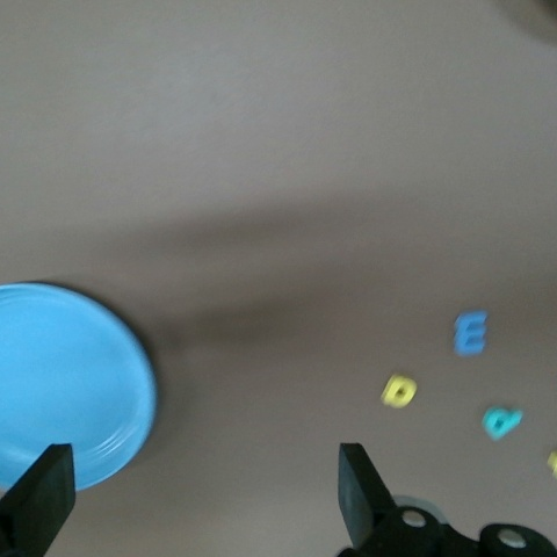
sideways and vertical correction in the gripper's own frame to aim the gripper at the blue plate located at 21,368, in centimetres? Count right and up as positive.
[-17.8, -3.2]
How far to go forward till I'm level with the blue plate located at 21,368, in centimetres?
22.6
